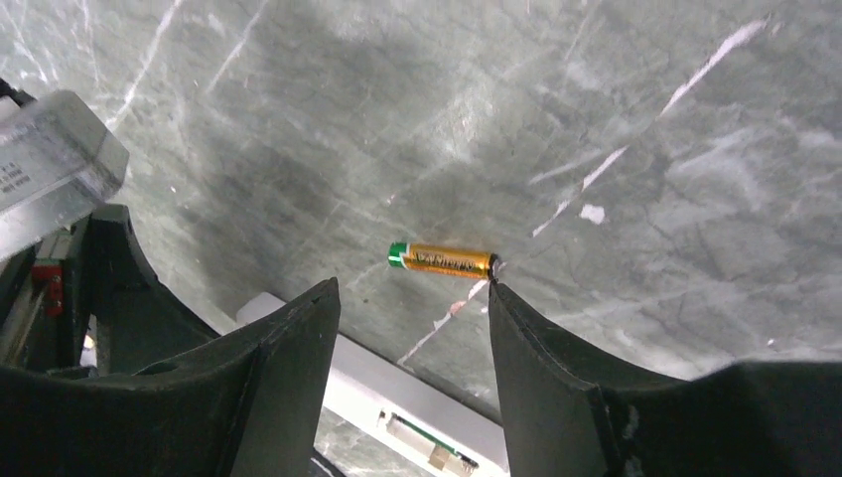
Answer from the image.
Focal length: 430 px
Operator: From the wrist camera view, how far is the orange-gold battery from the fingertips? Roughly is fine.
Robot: About 0.02 m
